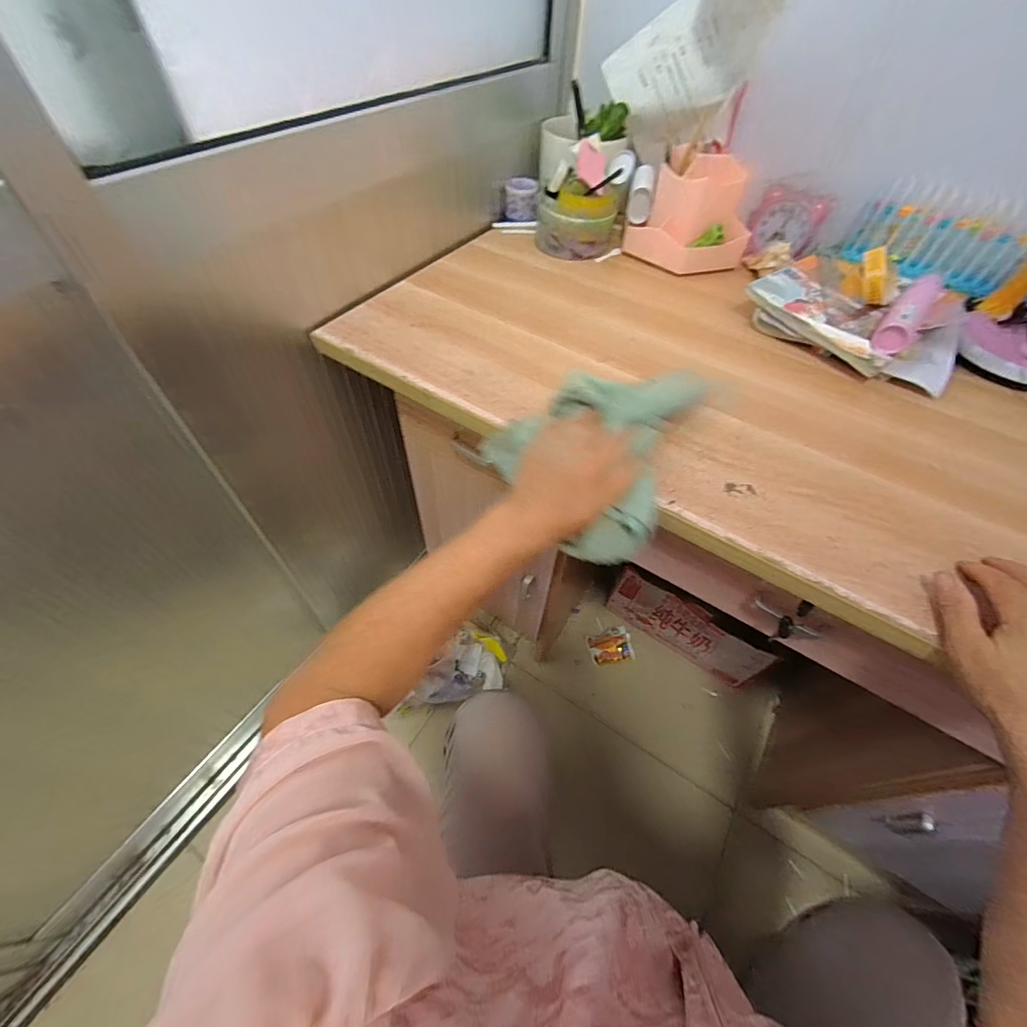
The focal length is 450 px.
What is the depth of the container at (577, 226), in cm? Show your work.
Edges: (535, 226), (617, 226)
Actual size ≈ 12.5 cm
Size in the image = 617 - 535 = 82 px
Distance from the camera = focal length * actual size / size in the image = 450 * 12.5 / 82 = 68.6 cm
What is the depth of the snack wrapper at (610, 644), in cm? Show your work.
Edges: (588, 652), (631, 642)
Actual size ≈ 10.2 cm
Size in the image = sqrt((631 - 588)^2 + (652 - 642)^2) = 44 px
Distance from the camera = focal length * actual size / size in the image = 450 * 10.2 / 44 = 104.3 cm
